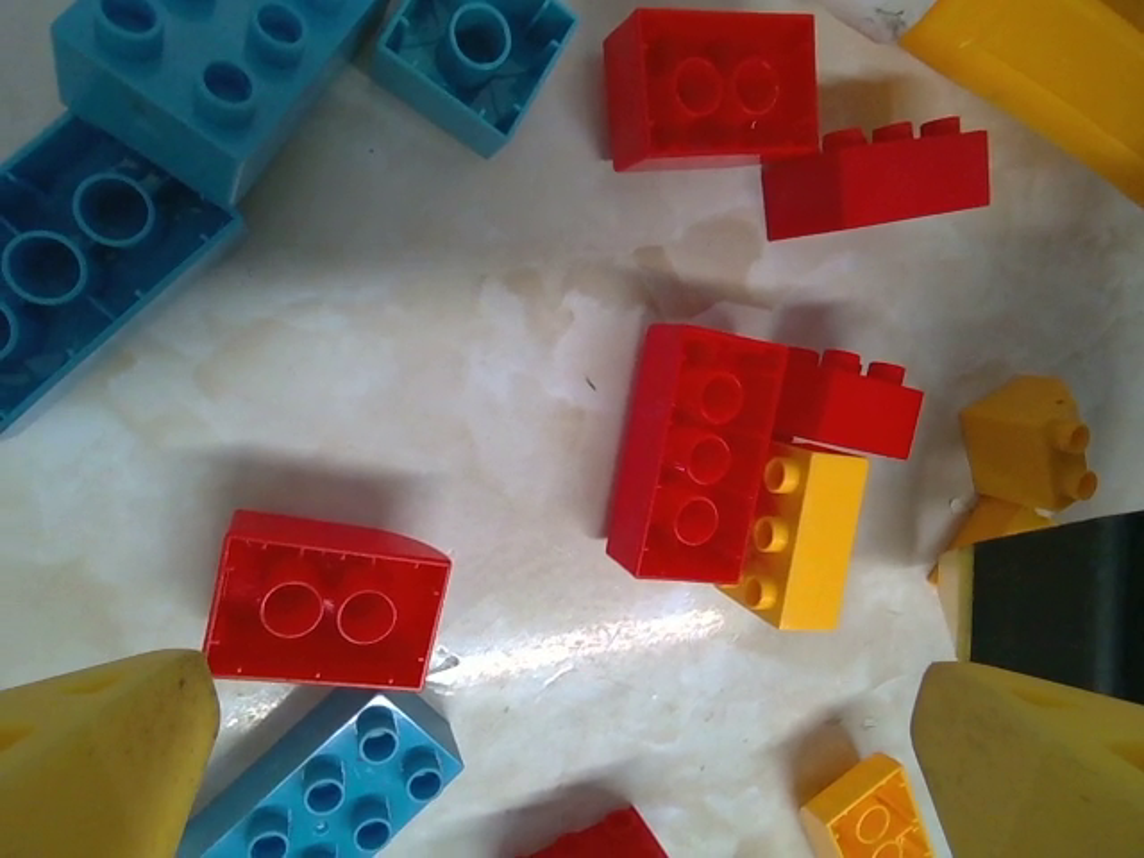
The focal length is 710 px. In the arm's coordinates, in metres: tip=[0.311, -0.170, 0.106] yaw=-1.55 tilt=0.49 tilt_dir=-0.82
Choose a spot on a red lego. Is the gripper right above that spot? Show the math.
Red lego: pixel (324, 603)
Going straight down, the gripper lands at: (431, 523)
Error right in the picture ≈ -0.028 m
Error up in the picture ≈ -0.010 m
Picture right, in the arm's axes = (cos(yaw), sin(yaw)) = (cos(-1.55), sin(-1.55)) = (0.021, -1.000)
Picture up, in the arm's axes = (-sin(yaw), cos(yaw)) = (1.000, 0.021)
Move = error right · picture right + error up · picture up = -0.028 · (0.021, -1.000) + (-0.010) · (1.000, 0.021) = (-0.011, 0.028) m
New position = tip + move = (0.311, -0.170) + (-0.011, 0.028) = (0.300, -0.142) m
Length of the move = √((-0.011)² + 0.028²) = 0.030 m
Lined up (within 0.02 m)? 0.030 ≥ 0.02, so no
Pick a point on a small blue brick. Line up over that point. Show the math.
Small blue brick: pixel (467, 63)
Going straight down, the gripper lands at: (431, 523)
Error right in the picture ≈ 0.004 m
Error up in the picture ≈ 0.104 m
Picture right, in the arm's axes = (cos(yaw), sin(yaw)) = (cos(-1.55), sin(-1.55)) = (0.021, -1.000)
Picture up, in the arm's axes = (-sin(yaw), cos(yaw)) = (1.000, 0.021)
Move = error right · picture right + error up · picture up = 0.004 · (0.021, -1.000) + 0.104 · (1.000, 0.021) = (0.104, -0.002) m
New position = tip + move = (0.311, -0.170) + (0.104, -0.002) = (0.415, -0.172) m
Length of the move = √(0.104² + (-0.002)²) = 0.104 m
Lined up to begin with (within 0.02 m)? 0.104 ≥ 0.02, so no
